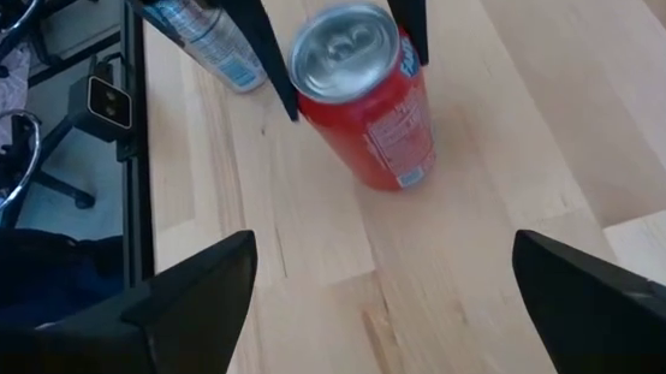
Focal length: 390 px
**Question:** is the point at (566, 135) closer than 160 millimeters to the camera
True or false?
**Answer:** False.

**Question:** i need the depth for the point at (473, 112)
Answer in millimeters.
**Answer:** Roughly 280 millimeters.

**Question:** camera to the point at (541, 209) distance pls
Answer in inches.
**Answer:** The point at (541, 209) sits about 9.6 inches away.

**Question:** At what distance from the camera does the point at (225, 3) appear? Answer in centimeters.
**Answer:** Roughly 16.7 centimeters.

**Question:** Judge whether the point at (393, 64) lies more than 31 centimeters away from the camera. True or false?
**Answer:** False.

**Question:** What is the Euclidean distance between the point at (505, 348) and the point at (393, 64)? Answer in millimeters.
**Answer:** That's roughly 177 millimeters.

